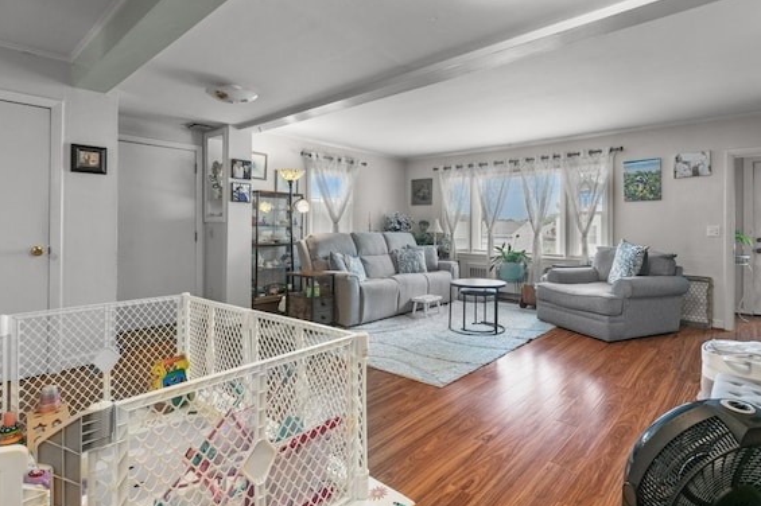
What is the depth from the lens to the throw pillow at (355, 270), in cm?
480.5
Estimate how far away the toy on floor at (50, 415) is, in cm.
151.8
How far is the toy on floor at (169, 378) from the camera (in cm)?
190.2
